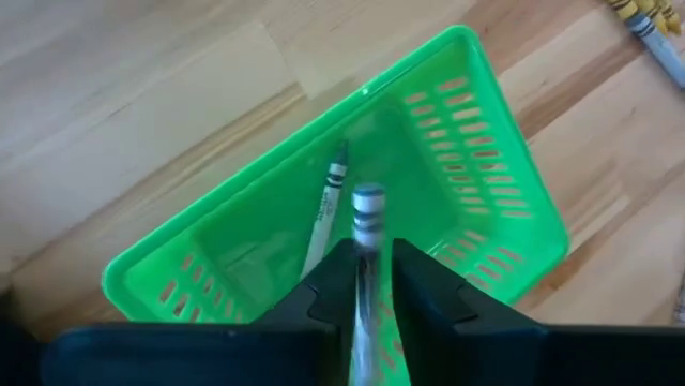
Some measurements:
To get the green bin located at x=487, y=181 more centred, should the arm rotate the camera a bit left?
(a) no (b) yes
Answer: a
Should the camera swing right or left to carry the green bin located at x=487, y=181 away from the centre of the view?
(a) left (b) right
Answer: a
